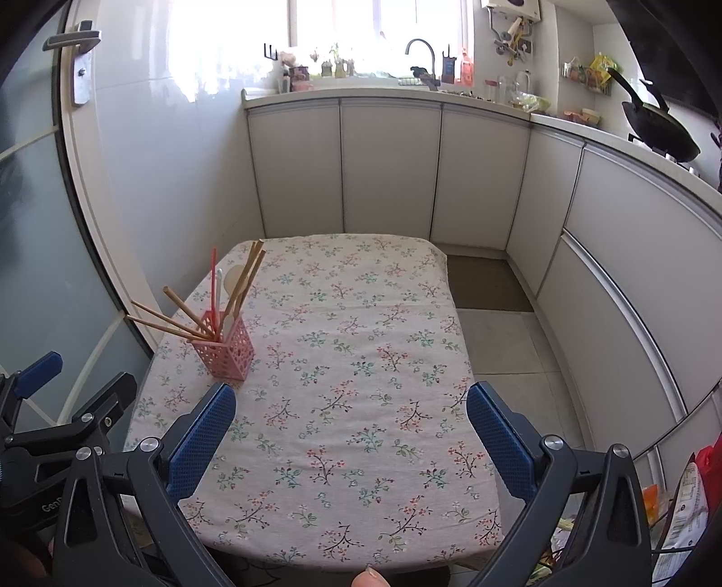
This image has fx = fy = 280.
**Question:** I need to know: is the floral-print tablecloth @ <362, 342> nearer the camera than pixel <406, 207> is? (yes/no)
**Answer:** Yes

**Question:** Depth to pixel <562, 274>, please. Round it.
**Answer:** About 74 cm

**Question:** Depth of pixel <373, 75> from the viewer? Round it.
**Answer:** About 118 cm

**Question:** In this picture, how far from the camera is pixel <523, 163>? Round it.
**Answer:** About 92 cm

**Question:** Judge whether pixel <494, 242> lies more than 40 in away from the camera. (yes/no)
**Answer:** Yes

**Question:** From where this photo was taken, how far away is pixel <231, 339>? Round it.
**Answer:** About 38 cm

